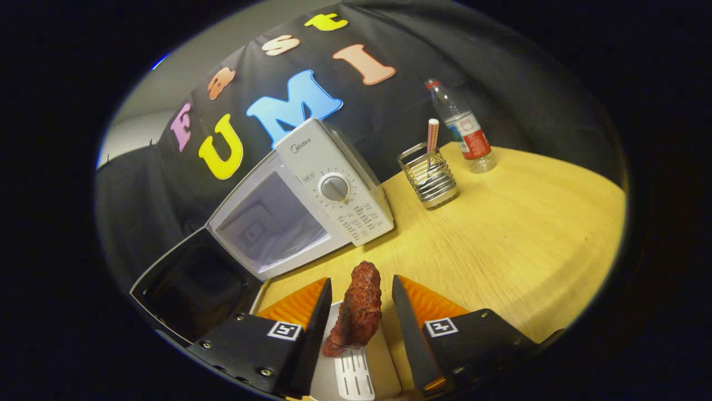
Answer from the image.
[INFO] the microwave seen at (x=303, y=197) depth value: 264 millimeters
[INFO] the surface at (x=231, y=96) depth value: 555 millimeters
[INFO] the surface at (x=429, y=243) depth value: 235 millimeters
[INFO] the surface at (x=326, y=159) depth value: 239 millimeters
